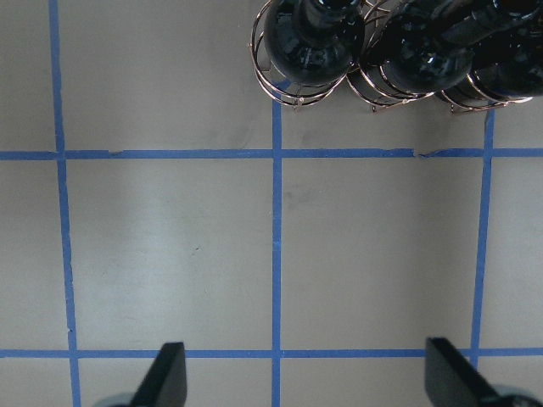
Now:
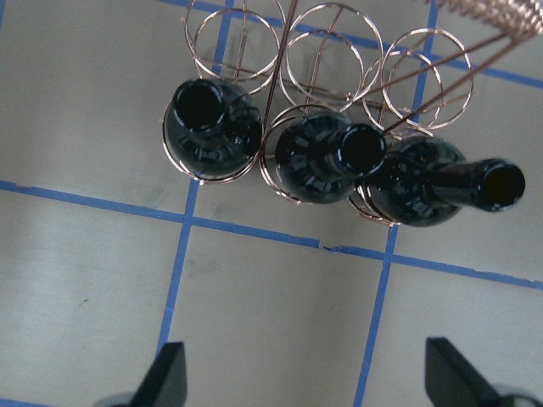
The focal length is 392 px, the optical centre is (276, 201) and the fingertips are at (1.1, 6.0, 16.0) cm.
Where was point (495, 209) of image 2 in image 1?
out of view
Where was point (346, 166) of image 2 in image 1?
[502, 13]
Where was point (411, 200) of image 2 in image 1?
[534, 66]
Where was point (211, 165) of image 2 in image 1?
[316, 72]
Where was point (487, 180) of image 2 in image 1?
out of view
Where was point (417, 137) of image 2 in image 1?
out of view
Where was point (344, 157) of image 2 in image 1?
[498, 5]
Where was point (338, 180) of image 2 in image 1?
[457, 56]
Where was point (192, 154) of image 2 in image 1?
[296, 64]
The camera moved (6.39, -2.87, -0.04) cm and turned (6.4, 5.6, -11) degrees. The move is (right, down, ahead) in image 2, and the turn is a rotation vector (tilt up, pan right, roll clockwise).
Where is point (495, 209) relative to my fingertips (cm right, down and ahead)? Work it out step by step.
In image 1: out of view, so can't triangulate
Depth: about 20.8 cm
Right of the camera = (x - centre x) * depth / focal length = (495 - 276) * 20.8 / 392 = 11.6 cm
Down from the camera = (y - centre y) * depth / focal length = (209 - 201) * 20.8 / 392 = 0.4 cm
From the fingertips = (right, down, depth) - fingertips = (11.6, 0.4, 20.8) - (1.1, 6.0, 16.0) = (10.5, -5.6, 4.8) cm
If I closed now, would that point be between the fingertips? no
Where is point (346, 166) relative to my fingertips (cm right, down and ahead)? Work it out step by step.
In image 1: (502, 13)
Lens distortion: small
With the camera's turn undone = (502, 13) rotated by (-6.4, -5.6, 11) degrees = (471, 110)
Disparity in x = 471 - 346 = 125 px
Pixels from centre = 471 - 276 = 195 px
Depth = (focal length * move right - pixels from centre * move ahead) / disparity = (392 * 6.39 - 195 * (-0.04)) / 125 = (2504.88 - (-7.8)) / 125 = 2512.68 / 125 = 20.1 cm
Right of the camera = (x - centre x) * depth / focal length = (346 - 276) * 20.1 / 392 = 3.6 cm
Down from the camera = (y - centre y) * depth / focal length = (166 - 201) * 20.1 / 392 = -1.8 cm
From the fingertips = (right, down, depth) - fingertips = (3.6, -1.8, 20.1) - (1.1, 6.0, 16.0) = (2.5, -7.8, 4.1) cm
If I closed now, would that point be between the fingertips? no
